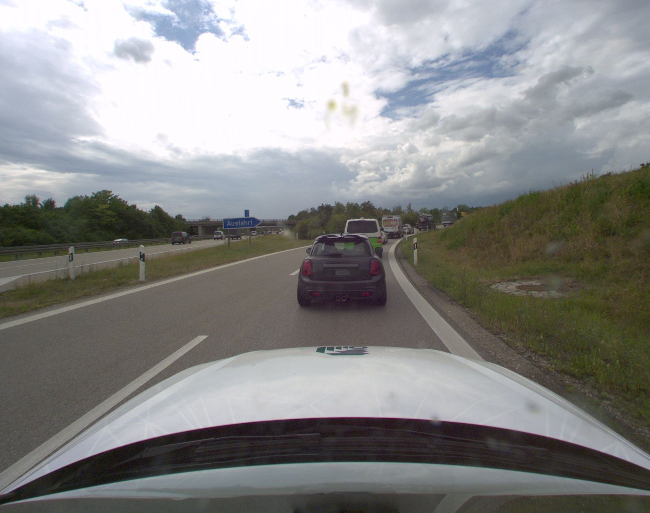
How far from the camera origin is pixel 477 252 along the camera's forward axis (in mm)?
14954

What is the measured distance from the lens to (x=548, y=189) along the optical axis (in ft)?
52.9

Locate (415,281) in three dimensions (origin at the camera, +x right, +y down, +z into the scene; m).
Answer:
(2.67, 0.70, 9.14)

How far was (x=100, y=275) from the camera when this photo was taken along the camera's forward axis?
11082 millimetres

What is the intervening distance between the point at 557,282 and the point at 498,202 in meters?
17.9

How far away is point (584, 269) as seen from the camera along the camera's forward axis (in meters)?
7.42

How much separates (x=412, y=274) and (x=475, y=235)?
10.7 meters

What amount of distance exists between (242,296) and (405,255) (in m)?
9.94

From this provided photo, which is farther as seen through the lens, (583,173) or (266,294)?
(583,173)

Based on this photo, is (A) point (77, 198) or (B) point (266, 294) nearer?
(B) point (266, 294)

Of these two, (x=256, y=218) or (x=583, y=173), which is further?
(x=256, y=218)

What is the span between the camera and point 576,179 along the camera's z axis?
506 inches

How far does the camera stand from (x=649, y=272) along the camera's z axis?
6.21 m

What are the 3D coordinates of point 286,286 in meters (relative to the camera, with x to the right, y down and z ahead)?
(-1.01, 0.78, 8.53)

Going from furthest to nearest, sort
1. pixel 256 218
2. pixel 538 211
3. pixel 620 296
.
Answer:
pixel 256 218
pixel 538 211
pixel 620 296

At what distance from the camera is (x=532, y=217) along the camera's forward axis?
13.5 meters

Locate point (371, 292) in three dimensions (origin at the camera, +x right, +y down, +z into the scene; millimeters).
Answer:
(851, 634, 5766)

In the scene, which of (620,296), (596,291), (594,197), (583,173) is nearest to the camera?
(620,296)

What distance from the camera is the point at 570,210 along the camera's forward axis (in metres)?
11.2

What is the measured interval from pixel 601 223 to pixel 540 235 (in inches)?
103

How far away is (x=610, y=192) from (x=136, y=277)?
1641cm

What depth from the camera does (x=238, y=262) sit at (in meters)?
14.4

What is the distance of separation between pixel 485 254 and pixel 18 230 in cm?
6370
